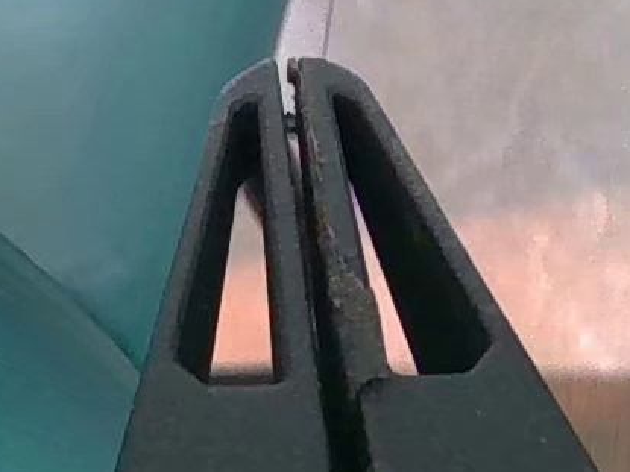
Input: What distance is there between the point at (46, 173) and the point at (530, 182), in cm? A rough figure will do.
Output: Just about 83 cm.
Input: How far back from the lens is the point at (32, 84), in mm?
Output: Somewhere near 287 mm.
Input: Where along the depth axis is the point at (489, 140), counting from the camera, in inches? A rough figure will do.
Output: 43 in or so.
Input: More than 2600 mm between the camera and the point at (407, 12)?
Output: No
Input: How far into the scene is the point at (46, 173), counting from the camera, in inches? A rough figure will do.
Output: Close to 10 in.
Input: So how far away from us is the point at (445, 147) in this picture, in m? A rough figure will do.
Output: It's 1.08 m away.
